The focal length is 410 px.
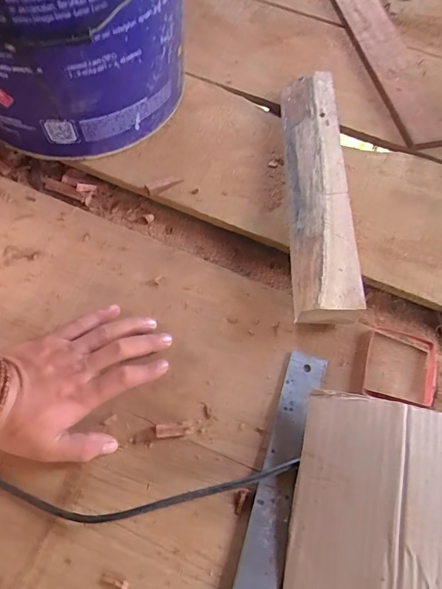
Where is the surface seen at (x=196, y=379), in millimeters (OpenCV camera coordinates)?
(-23, 81, 395)

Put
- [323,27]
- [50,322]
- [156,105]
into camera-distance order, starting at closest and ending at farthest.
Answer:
[50,322], [156,105], [323,27]

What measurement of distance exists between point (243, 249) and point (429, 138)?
0.275 meters

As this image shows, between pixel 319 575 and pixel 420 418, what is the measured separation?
0.497 feet

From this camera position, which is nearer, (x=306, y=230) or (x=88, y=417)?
(x=88, y=417)

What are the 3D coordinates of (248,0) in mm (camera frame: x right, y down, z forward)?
(41, -434, 610)

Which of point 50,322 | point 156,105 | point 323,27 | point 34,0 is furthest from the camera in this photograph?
point 323,27

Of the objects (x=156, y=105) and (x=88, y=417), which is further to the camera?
(x=156, y=105)

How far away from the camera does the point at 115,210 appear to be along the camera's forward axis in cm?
47.8

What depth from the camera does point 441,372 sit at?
1.345 feet

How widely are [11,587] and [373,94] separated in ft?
2.143

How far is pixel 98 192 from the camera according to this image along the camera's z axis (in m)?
0.487

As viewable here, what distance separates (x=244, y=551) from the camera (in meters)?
0.339

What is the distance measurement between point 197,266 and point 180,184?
0.100 m

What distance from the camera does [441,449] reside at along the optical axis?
349mm

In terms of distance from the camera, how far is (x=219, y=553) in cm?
34.0

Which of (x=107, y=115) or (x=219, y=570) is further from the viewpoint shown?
(x=107, y=115)

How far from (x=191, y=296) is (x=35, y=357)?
0.518 ft

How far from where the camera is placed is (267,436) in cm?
37.7

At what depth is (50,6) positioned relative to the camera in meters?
0.322

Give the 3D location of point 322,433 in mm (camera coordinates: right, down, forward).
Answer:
(88, 121, 357)

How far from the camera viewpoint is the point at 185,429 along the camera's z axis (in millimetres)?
371

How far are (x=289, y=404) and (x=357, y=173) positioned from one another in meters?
0.293
